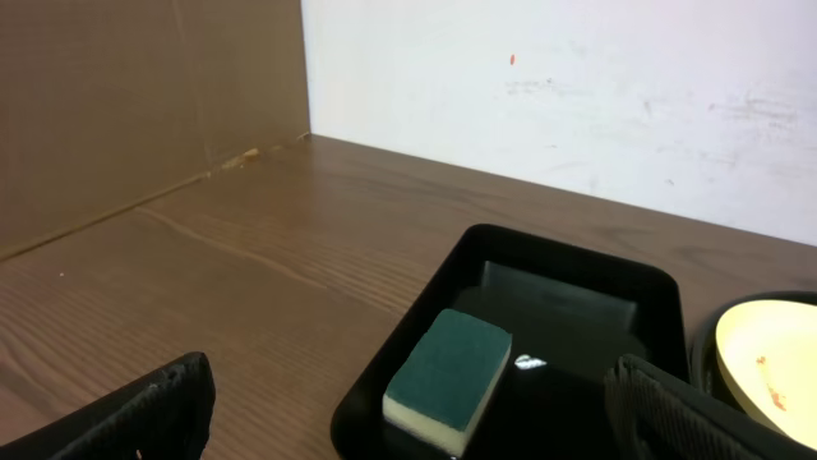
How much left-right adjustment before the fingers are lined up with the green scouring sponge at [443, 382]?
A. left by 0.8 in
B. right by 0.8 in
B
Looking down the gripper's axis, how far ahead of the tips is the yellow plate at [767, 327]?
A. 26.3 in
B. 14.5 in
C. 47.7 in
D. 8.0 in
D
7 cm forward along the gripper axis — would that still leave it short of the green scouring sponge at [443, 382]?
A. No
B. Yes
B
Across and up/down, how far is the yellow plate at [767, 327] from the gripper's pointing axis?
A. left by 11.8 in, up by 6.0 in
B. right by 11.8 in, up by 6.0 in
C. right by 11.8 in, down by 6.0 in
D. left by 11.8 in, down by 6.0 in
C
